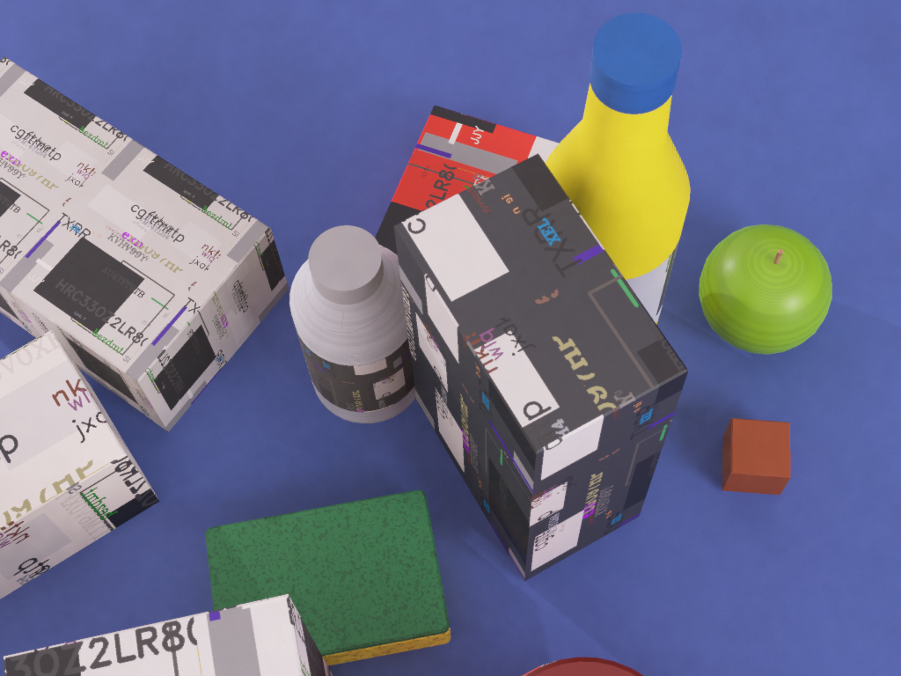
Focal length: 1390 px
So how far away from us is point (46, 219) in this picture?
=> ~64.2 cm
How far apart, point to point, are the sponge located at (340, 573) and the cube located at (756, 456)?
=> ~19.2 cm
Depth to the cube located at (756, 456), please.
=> ~62.6 cm
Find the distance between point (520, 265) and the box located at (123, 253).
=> ~21.9 cm
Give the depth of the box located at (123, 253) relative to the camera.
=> ~63.4 cm
